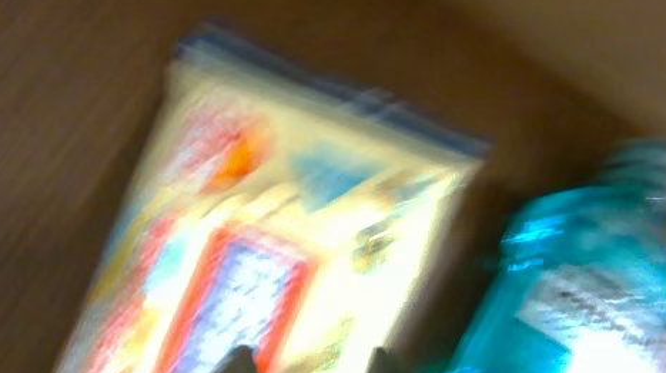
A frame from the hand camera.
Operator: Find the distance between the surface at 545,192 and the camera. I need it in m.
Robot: ~0.233 m.
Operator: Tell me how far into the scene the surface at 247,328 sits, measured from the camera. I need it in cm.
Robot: ~20.0 cm.
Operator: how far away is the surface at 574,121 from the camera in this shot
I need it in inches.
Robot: ~9.5 in.
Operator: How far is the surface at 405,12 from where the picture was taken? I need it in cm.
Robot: ~23.8 cm.
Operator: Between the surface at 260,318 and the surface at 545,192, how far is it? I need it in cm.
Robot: ~15.1 cm.
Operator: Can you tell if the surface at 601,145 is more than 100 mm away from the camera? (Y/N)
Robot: Y.
